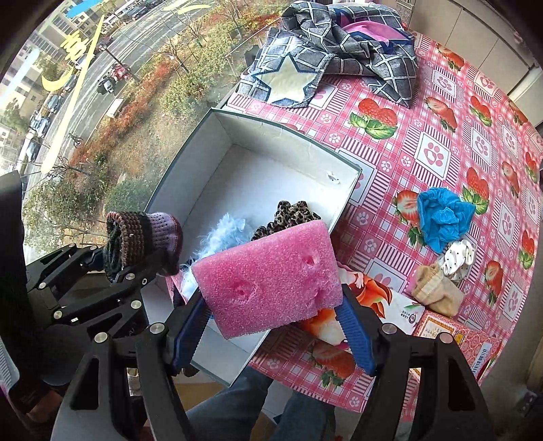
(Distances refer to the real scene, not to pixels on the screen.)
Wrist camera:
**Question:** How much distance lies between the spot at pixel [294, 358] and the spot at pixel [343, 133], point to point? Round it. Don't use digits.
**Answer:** Thirty-six centimetres

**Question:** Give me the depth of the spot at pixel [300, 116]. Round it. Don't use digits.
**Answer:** Thirty-one centimetres

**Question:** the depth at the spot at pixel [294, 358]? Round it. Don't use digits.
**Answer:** Twenty-seven centimetres

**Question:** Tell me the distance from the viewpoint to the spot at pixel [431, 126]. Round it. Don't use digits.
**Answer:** Twenty-seven centimetres

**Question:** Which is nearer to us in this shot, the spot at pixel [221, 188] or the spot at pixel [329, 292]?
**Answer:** The spot at pixel [329, 292]

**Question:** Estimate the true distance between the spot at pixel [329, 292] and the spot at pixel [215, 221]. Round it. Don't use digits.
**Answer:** Twenty-five centimetres

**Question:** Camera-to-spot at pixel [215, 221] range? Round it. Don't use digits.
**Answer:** Thirty-one centimetres

